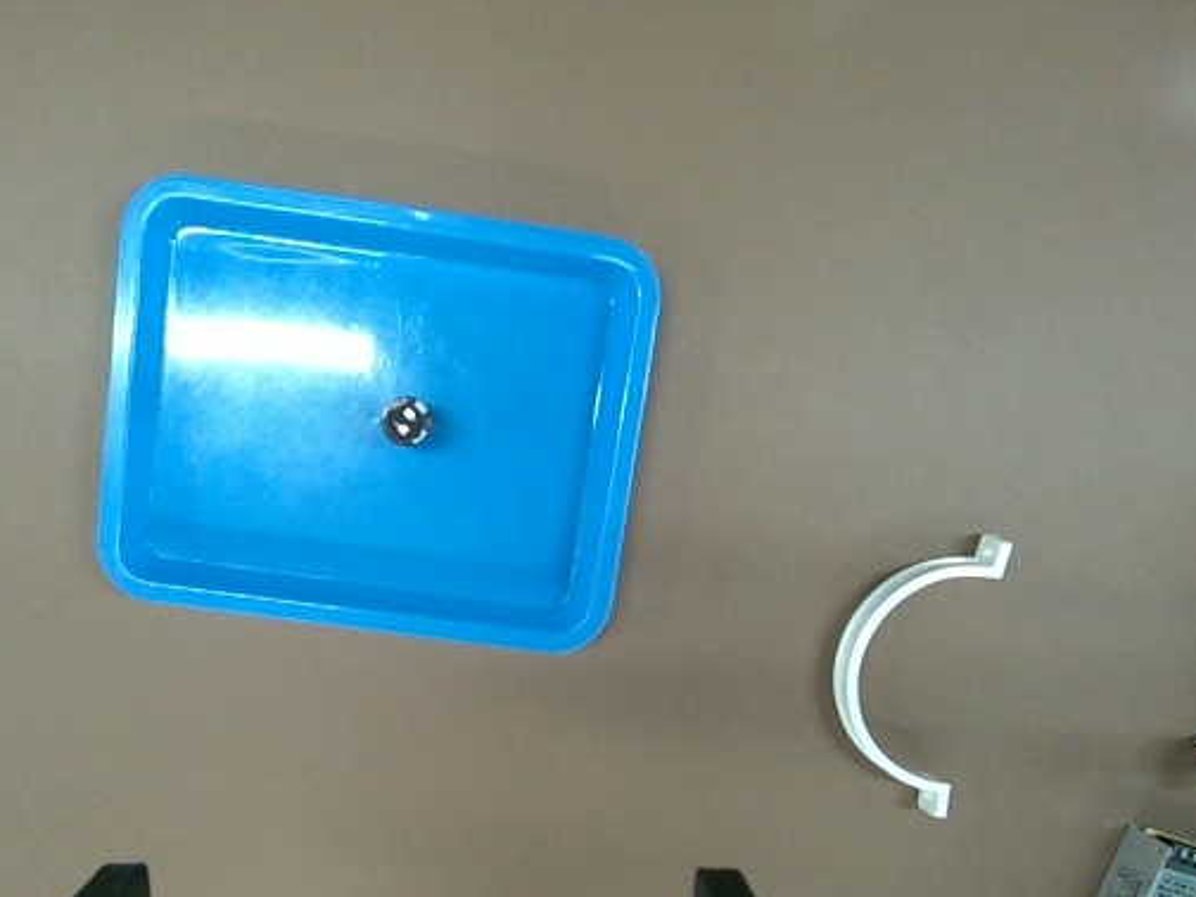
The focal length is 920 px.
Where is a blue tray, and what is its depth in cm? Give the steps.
Pixel: (373, 406)
Edges: (112, 381), (636, 451)
Size in pixels = sqrt((636 - 112)^2 + (451 - 381)^2) = 529 px
True size: about 33.1 cm
Distance from the camera = focal length * true size / size in pixels = 920 * 33.1 / 529 = 57.6 cm
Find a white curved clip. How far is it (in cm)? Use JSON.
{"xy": [990, 551], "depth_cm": 61.3}
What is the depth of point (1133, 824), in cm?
66.7
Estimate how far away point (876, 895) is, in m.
0.67
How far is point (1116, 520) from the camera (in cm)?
63.2
